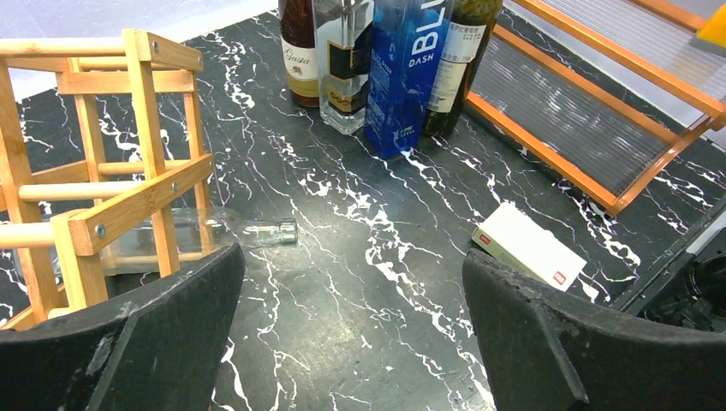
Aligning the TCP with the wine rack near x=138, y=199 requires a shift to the left.
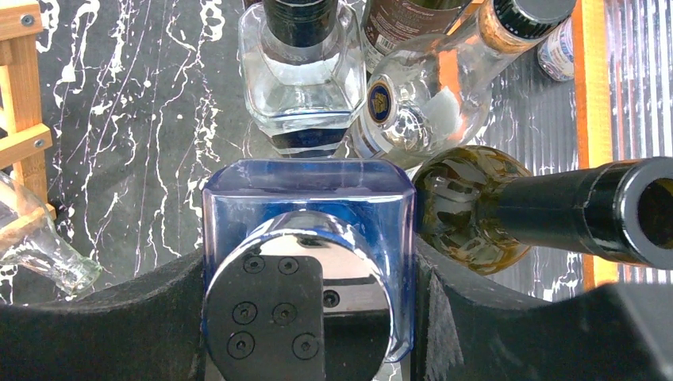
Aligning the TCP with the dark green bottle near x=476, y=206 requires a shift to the right.
